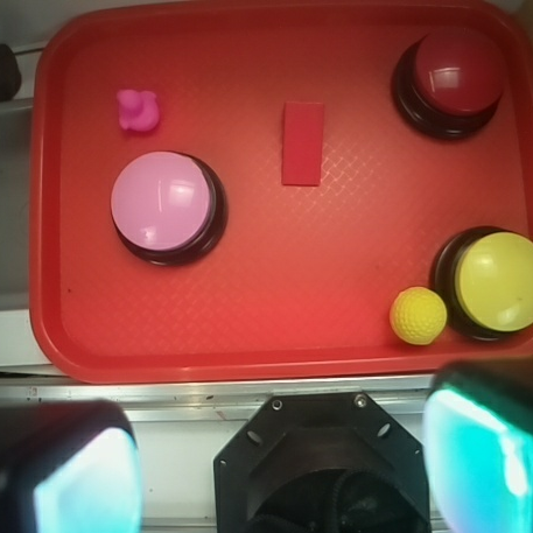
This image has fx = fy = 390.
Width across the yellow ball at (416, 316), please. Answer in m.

Roughly 0.039 metres.

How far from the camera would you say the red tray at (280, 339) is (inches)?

Depth: 11.4 inches.

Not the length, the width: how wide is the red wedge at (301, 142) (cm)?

roughly 3.0 centimetres

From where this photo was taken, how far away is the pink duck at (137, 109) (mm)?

The camera is 282 millimetres from the pink duck at (137, 109).

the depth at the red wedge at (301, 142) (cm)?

About 29.3 centimetres from the camera.

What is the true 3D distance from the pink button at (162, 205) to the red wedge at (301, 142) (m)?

Roughly 0.115 metres in a straight line.

